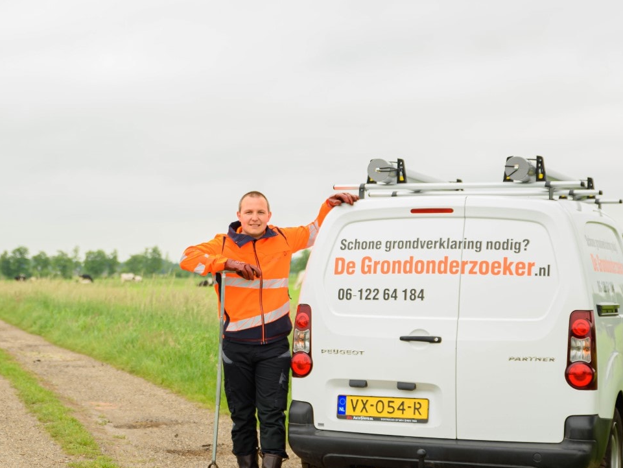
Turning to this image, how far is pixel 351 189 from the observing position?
638 cm

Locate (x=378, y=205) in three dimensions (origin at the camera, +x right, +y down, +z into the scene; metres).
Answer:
(0.47, -0.20, 6.15)

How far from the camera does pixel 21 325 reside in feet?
81.7

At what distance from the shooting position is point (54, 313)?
2437cm

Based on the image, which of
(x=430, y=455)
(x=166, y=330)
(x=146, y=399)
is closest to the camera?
(x=430, y=455)

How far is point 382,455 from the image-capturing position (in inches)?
228

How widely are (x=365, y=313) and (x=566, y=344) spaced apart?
1327mm

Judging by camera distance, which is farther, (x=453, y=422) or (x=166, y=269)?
(x=166, y=269)

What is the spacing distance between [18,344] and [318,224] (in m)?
14.1

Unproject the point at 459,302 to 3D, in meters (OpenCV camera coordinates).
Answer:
(0.99, 0.46, 5.80)

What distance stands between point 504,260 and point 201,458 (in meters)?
3.48

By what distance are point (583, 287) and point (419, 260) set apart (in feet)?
3.50

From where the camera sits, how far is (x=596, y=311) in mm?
5676

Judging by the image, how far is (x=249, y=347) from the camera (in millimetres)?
6217

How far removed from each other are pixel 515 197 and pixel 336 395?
186 centimetres

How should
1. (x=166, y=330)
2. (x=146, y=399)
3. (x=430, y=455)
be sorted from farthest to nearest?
(x=166, y=330), (x=146, y=399), (x=430, y=455)

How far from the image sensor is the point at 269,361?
245 inches

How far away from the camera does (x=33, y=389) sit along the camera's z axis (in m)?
11.3

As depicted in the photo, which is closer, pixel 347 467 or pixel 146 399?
pixel 347 467

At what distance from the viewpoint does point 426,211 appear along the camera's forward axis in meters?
6.03

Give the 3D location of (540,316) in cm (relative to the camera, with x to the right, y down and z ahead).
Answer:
(148, 53, 563)

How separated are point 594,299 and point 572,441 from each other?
0.92m
